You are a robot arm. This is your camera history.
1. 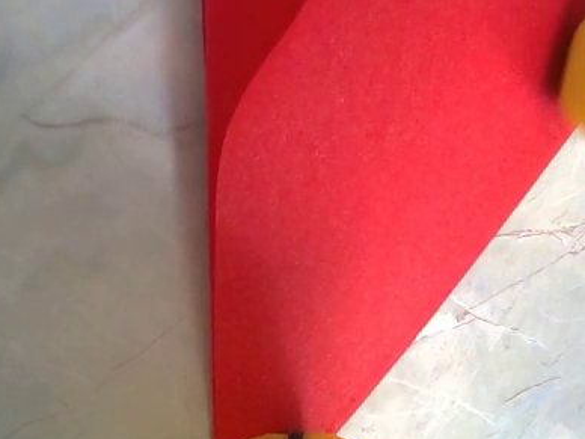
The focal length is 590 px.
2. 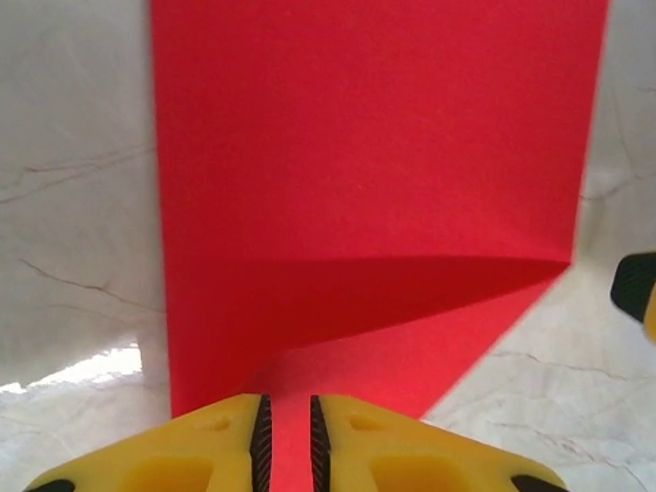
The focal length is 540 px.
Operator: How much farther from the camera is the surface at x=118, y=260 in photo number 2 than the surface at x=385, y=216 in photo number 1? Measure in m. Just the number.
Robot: 0.023
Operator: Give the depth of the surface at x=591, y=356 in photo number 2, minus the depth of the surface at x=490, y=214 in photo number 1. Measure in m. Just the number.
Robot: 0.096
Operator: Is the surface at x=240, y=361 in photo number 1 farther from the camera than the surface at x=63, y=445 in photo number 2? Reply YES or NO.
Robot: NO.
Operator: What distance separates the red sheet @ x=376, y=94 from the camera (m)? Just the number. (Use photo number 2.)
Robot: 0.121
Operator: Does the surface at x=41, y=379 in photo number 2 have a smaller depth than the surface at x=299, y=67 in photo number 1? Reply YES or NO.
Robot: NO.
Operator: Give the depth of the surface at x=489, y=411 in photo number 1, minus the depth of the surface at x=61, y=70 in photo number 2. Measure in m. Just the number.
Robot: 0.034
